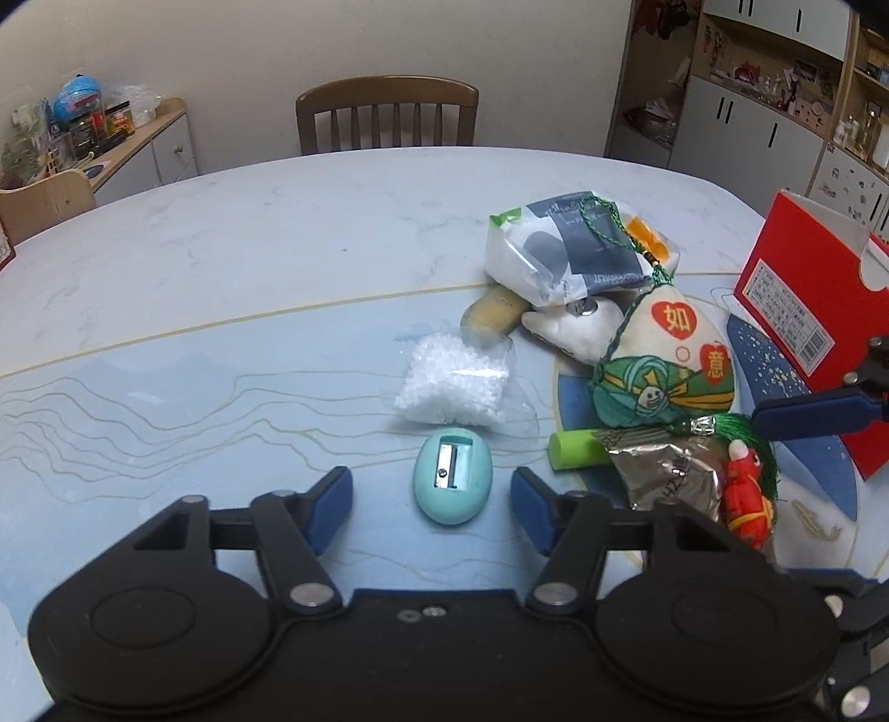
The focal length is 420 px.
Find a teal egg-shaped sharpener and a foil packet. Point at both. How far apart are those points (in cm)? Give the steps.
Teal egg-shaped sharpener: pixel (455, 470), depth ≈ 15.5 cm
Foil packet: pixel (659, 465), depth ≈ 14.5 cm
Offset in the image plane ≈ 8.1 cm
Depth offset = 15.5 - 14.5 = 1.0 cm
Distance = √(offset in the image plane² + depth offset²) = √(8.1² + 1.0²) = 8.2 cm
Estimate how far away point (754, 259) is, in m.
0.26
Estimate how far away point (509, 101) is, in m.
1.00
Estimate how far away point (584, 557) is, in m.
0.07
